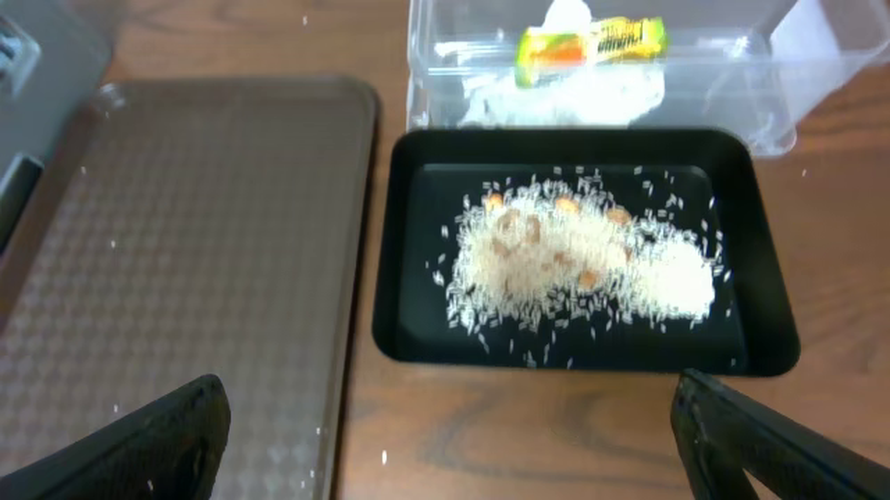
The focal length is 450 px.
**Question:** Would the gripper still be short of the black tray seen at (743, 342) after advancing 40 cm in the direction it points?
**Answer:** Nope

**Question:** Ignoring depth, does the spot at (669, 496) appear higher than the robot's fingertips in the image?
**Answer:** Nope.

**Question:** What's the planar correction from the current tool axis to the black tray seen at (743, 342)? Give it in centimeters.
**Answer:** Shift 21.2 cm to the right and 12.0 cm down.

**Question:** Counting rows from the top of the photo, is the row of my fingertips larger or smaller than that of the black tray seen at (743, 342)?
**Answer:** The row number is larger for the fingertips.

